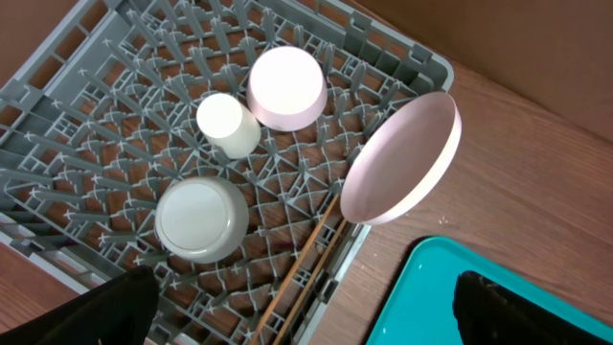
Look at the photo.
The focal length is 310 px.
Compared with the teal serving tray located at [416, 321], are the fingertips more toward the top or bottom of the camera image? top
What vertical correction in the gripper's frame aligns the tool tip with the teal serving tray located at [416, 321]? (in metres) down: 0.321
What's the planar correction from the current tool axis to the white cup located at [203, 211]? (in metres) left: 0.126; down: 0.135
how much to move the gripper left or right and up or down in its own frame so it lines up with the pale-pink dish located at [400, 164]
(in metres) right: 0.117; down: 0.090
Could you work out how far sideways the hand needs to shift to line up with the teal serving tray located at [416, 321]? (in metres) right: 0.159
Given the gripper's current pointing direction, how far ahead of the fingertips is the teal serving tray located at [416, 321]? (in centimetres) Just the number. 24.1
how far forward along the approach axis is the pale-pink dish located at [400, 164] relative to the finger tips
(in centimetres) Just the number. 28.6
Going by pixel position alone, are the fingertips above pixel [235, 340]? yes
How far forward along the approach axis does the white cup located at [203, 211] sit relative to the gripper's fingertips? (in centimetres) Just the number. 24.7
